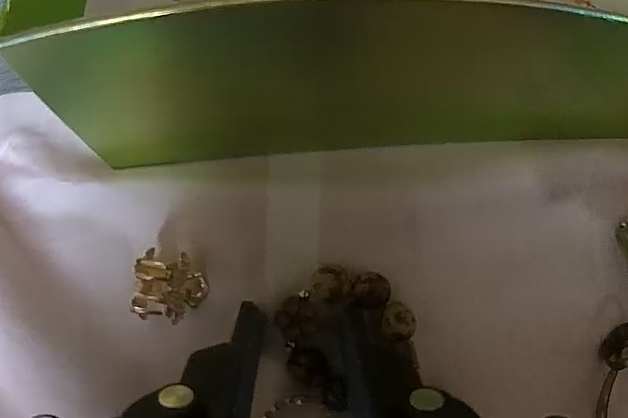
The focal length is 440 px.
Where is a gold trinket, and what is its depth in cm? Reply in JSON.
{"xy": [169, 287], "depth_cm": 11.8}
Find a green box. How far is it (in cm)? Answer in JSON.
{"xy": [370, 94], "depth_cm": 10.5}
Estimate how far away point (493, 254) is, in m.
0.130
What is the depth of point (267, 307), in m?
0.125
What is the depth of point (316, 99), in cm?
10.6
